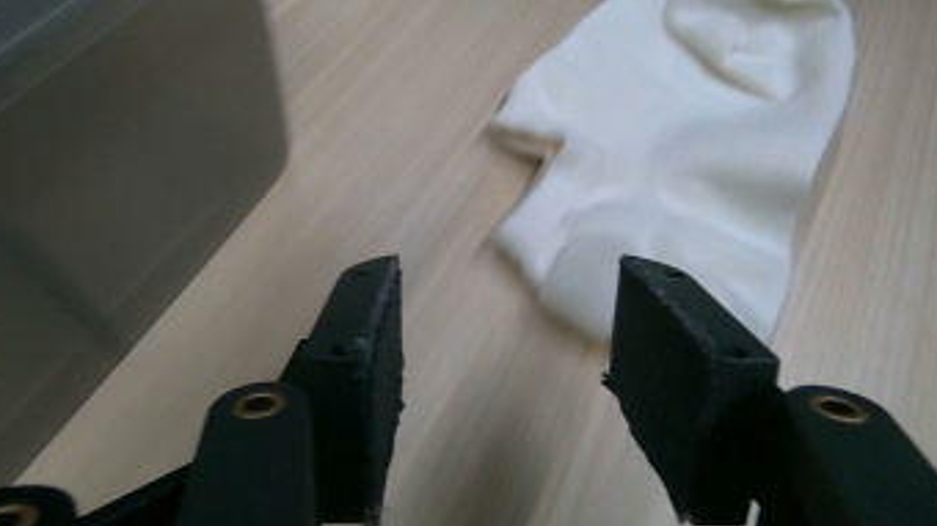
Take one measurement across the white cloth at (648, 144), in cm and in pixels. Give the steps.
Actual size ≈ 8.8 cm
Edges: (506, 101), (807, 193)
Apparent size = √((807 − 506)² + (193 − 101)²) = 315 px
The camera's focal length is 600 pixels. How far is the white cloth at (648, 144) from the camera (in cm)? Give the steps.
Depth = focal length × actual size / apparent size = 600 × 8.8 / 315 = 16.8 cm
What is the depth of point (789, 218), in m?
0.16
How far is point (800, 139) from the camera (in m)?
0.18
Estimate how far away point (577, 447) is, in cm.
12.9
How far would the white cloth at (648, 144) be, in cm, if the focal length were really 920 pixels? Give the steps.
Depth = focal length × actual size / apparent size = 920 × 8.8 / 315 = 25.7 cm
